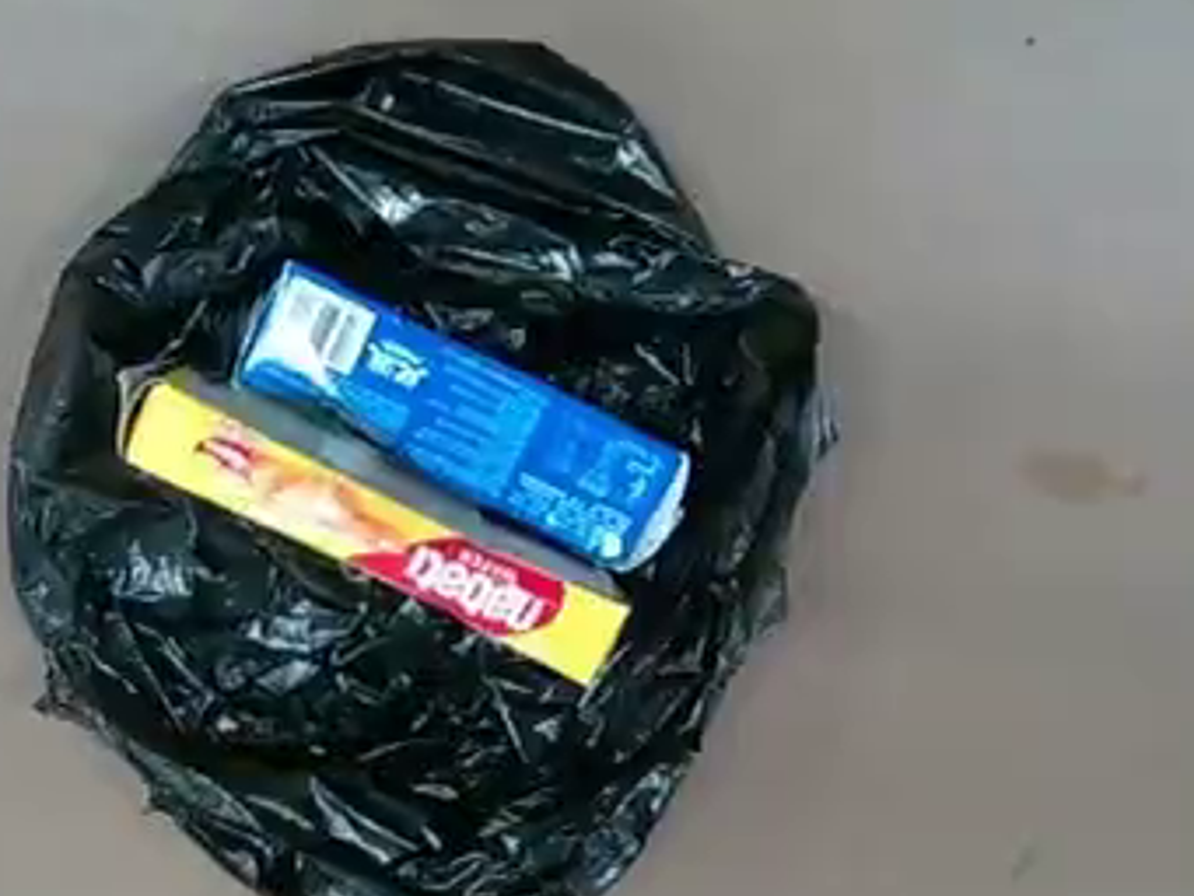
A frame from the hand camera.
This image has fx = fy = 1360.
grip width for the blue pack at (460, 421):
2 inches
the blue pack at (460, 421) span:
7 inches
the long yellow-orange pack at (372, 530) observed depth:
20 inches
